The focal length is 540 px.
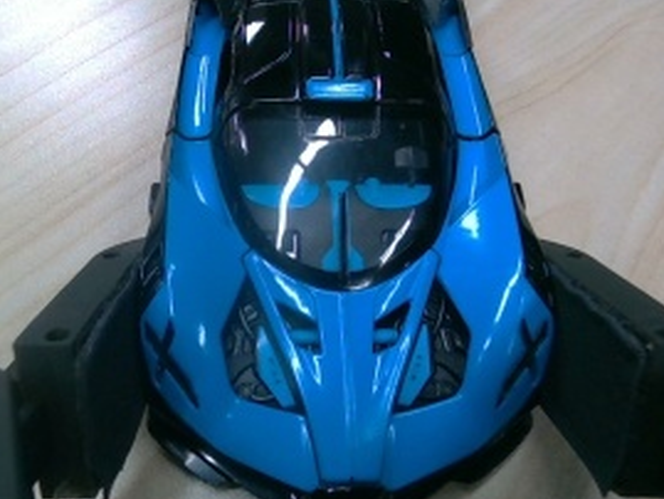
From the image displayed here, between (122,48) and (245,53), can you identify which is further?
(122,48)

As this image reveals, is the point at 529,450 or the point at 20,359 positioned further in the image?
the point at 529,450

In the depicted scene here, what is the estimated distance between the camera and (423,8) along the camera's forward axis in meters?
0.101

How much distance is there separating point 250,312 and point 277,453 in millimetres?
20

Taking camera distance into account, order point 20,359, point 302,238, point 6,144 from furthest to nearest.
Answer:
point 6,144, point 302,238, point 20,359

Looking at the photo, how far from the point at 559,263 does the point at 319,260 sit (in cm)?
3.7

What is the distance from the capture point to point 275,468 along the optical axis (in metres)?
0.073

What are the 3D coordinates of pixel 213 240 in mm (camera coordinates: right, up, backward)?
(-18, 1, -81)

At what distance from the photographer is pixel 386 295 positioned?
0.260 ft

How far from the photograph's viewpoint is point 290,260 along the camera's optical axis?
8.0 cm

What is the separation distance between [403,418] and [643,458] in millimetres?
29

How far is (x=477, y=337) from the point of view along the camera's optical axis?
79 mm

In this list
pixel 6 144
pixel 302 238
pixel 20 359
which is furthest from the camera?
pixel 6 144

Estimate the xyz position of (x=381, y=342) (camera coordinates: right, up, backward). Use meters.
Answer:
(0.007, -0.013, -0.077)

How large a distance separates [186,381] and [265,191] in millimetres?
31

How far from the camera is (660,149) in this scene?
0.459 feet

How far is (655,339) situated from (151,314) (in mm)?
65

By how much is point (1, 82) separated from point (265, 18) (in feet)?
0.290

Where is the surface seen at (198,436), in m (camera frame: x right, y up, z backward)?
(-0.019, -0.026, -0.075)

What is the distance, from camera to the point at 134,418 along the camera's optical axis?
0.077 meters

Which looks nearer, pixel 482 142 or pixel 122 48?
pixel 482 142

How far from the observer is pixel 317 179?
8.4cm

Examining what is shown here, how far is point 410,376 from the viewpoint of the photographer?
0.077 metres
